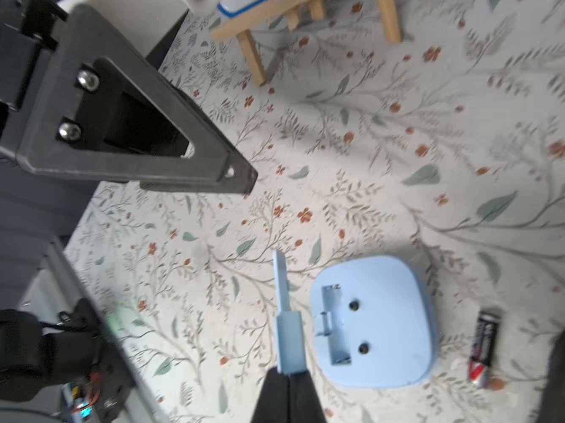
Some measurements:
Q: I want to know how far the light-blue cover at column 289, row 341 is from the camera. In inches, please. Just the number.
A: 3.5
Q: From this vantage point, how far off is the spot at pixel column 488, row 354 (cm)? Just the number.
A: 18.8
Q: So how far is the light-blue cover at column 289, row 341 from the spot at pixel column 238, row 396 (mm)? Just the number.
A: 248
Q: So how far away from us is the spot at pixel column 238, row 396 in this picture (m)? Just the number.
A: 0.289
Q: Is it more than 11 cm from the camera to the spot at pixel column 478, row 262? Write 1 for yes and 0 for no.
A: 1
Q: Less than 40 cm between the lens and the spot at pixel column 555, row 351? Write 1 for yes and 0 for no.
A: 1
